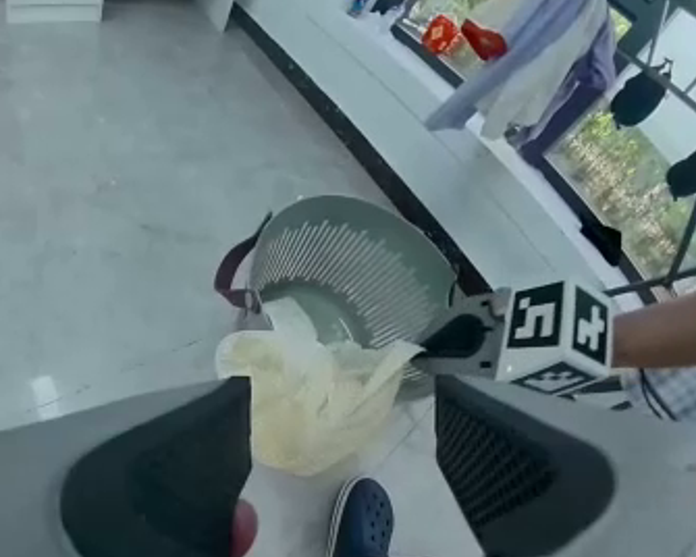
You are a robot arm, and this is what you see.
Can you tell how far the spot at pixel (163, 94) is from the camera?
32.6 inches

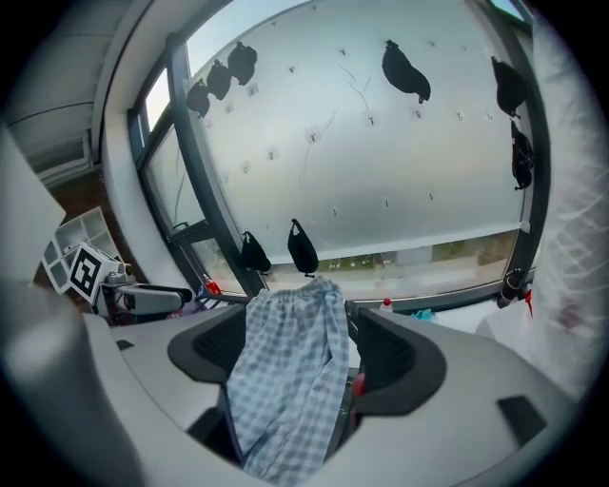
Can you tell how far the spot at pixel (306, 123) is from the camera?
18.1 inches

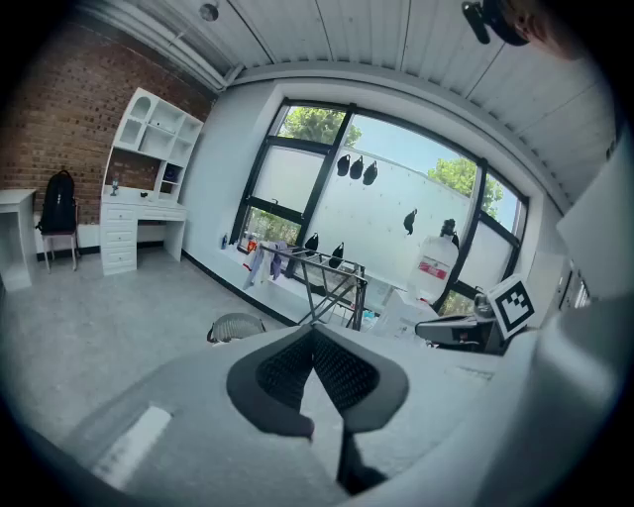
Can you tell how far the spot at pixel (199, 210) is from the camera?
65.9 inches

